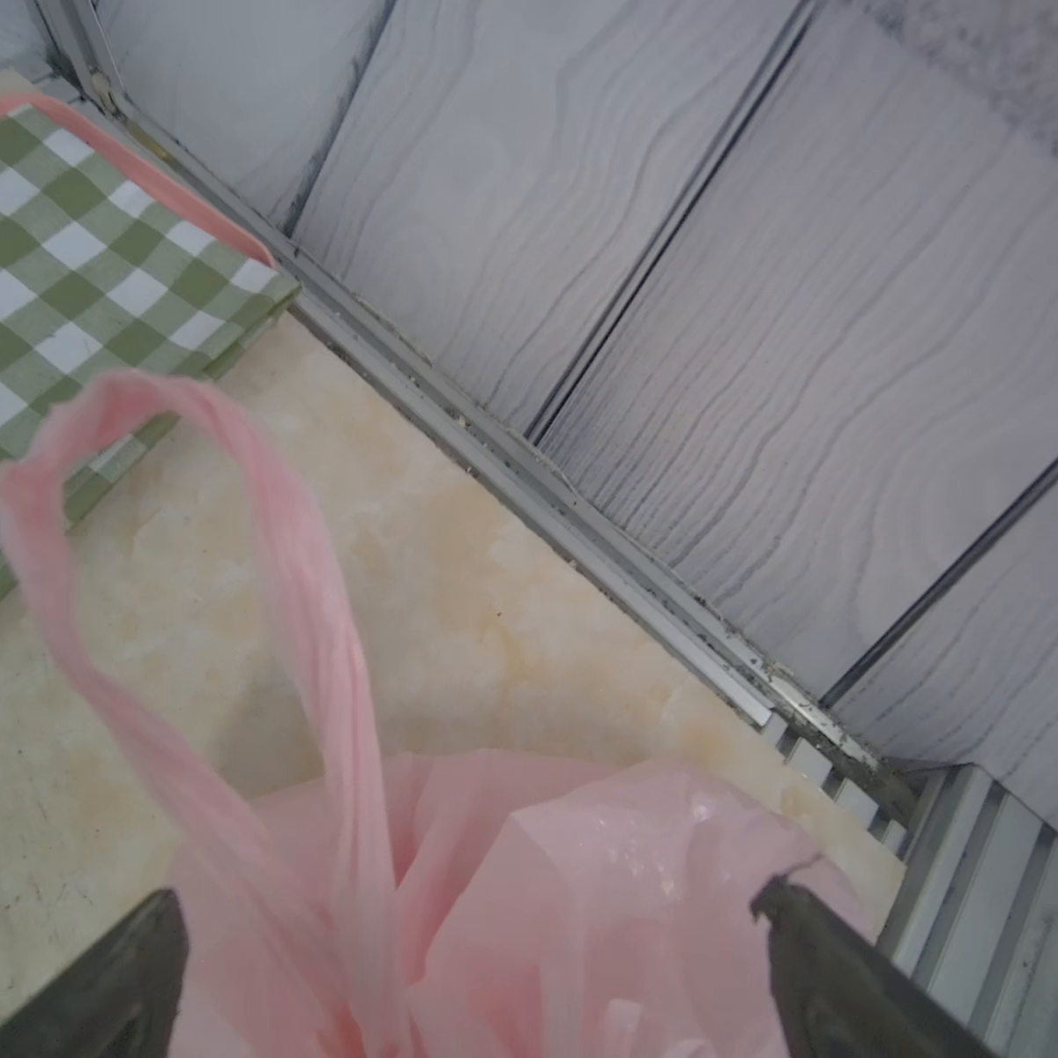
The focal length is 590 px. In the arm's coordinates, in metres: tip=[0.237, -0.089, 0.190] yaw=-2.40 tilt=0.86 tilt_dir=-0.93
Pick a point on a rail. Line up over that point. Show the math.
Rail: pixel (564, 511)
Going straight down, the gripper lands at: (438, 847)
Error right in the image ≈ 0.065 m
Error up in the image ≈ 0.161 m
Image right, in the arm's axes = (cos(yaw), sin(yaw)) = (cos(-2.40), sin(-2.40)) = (-0.737, -0.675)
Image up, in the arm's axes = (-sin(yaw), cos(yaw)) = (0.675, -0.737)
Move = error right * image right + error up * image up = 0.065 * (-0.737, -0.675) + 0.161 * (0.675, -0.737) = (0.061, -0.163) m
New position = tip + move = (0.237, -0.089) + (0.061, -0.163) = (0.298, -0.252) m
Distance to move = sqrt(0.061^2 + (-0.163)^2) = 0.174 m
Lined up already (within 0.02 m)? 0.174 >= 0.02, so no
